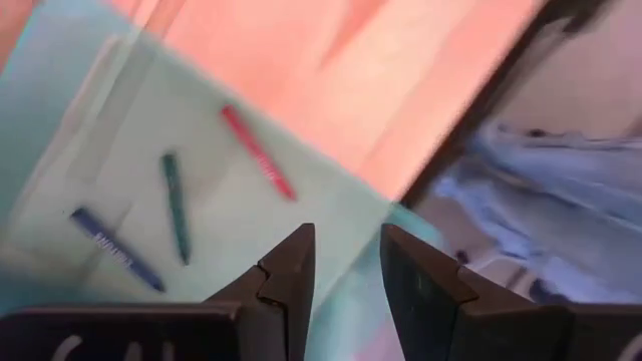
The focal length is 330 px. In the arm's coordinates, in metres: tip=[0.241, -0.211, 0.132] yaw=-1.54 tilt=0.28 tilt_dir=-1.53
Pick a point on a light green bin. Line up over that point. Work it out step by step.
Light green bin: pixel (135, 150)
Spot straight below the gripper: (282, 143)
Error right in the image ≈ -0.101 m
Error up in the image ≈ 0.002 m
Image right, in the arm's axes = (cos(yaw), sin(yaw)) = (cos(-1.54), sin(-1.54)) = (0.031, -1.000)
Image up, in the arm's axes = (-sin(yaw), cos(yaw)) = (1.000, 0.031)
Move = error right × image right + error up × image up = -0.101 × (0.031, -1.000) + 0.002 × (1.000, 0.031) = (-0.001, 0.101) m
Goal = tip + move = (0.241, -0.211) + (-0.001, 0.101) = (0.240, -0.110) m
Distance to move = √((-0.001)² + 0.101²) = 0.101 m
Lined up before the move (within 0.02 m)? 0.101 ≥ 0.02, so no
